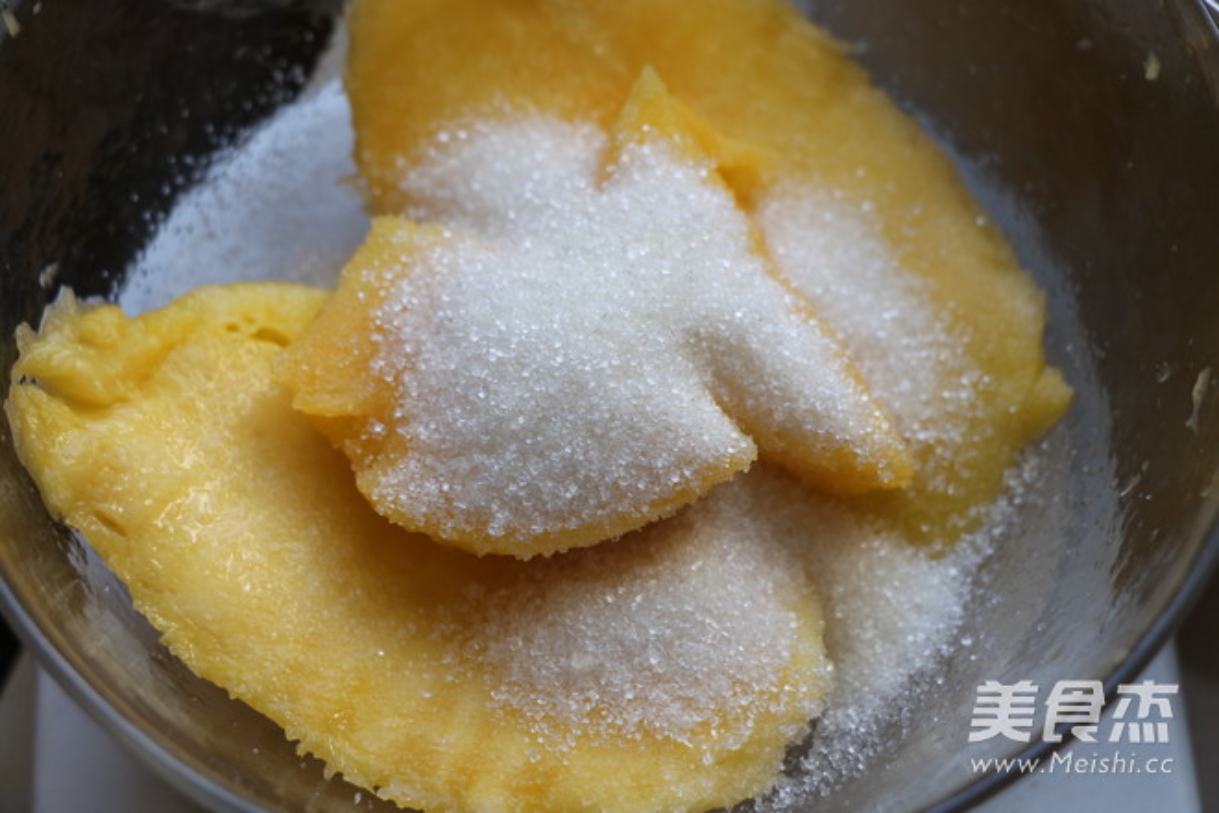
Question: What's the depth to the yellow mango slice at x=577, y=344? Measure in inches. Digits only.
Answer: 9.9

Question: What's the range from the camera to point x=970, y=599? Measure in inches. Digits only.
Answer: 10.5

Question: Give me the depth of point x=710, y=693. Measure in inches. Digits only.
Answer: 9.8

